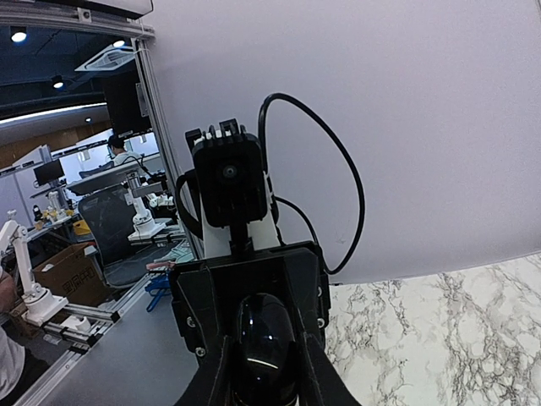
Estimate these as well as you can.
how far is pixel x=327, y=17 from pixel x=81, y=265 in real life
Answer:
Roughly 266.7 cm.
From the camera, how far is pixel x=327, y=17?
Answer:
Roughly 53.2 cm.
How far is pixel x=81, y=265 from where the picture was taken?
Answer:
Roughly 225.4 cm.
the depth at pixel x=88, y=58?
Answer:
Roughly 367.6 cm.
